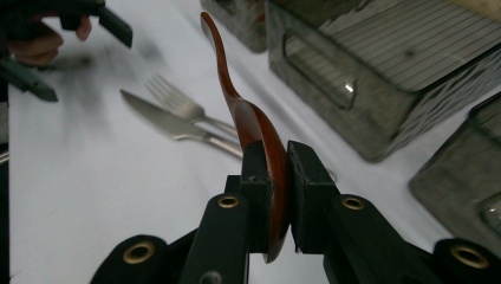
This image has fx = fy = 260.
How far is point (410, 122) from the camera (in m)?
0.164
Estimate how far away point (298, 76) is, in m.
0.225
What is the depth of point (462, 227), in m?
0.151
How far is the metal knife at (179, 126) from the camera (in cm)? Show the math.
Physical size: about 2.0 cm
Edge pixels: (173, 139), (183, 120)
Size in the image = sqrt((183 - 173)^2 + (139 - 120)^2) = 21 px
Distance = focal length * physical size / size in the image = 260 * 2.0 / 21 = 24.8 cm
